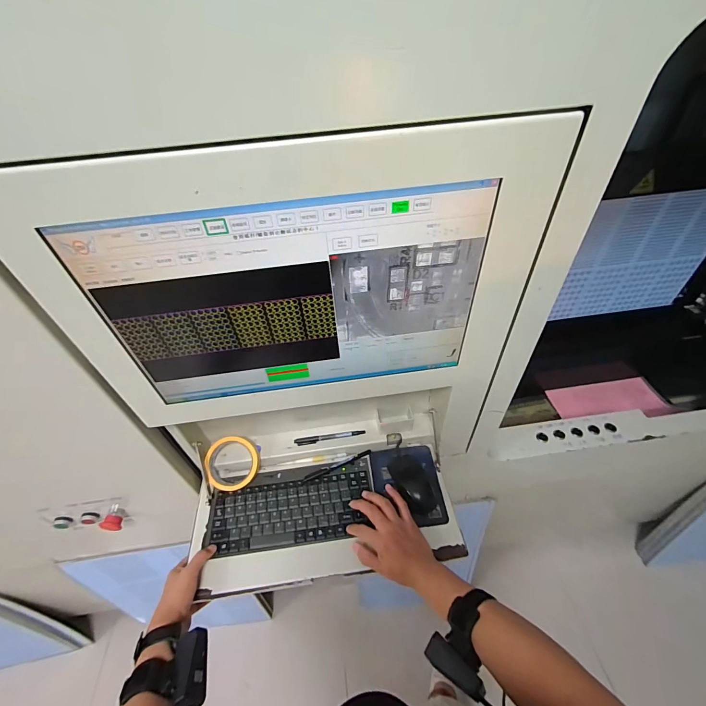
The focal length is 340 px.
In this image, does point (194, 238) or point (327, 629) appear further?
point (327, 629)

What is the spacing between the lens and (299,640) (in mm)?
1167

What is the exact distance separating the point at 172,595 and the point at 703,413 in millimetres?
1077

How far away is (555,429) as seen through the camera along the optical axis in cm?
77.0

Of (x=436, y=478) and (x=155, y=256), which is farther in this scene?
(x=436, y=478)

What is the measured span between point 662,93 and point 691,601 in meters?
1.522

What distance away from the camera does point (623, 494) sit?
125.7cm

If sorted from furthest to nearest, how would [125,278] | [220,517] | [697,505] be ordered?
[697,505]
[220,517]
[125,278]

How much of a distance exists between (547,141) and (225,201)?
28.3cm

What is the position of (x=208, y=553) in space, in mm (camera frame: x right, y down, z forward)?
(-233, 325, 556)

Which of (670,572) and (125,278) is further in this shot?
(670,572)

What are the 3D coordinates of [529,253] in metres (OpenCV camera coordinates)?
(0.193, -0.109, 0.377)

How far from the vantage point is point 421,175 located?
306 millimetres

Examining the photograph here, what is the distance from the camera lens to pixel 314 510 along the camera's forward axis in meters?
0.610

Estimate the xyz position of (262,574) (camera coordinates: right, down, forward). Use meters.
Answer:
(-0.143, 0.350, 0.544)

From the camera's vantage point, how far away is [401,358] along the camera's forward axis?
468 millimetres

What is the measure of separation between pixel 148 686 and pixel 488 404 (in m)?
0.571

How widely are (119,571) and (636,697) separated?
171.0cm

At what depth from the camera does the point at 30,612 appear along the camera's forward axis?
116.3 cm

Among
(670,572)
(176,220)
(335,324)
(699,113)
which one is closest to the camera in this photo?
(176,220)

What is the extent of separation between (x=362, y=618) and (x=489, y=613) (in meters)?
0.976

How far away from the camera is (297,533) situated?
1.916 feet

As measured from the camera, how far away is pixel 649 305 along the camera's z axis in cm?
97.8
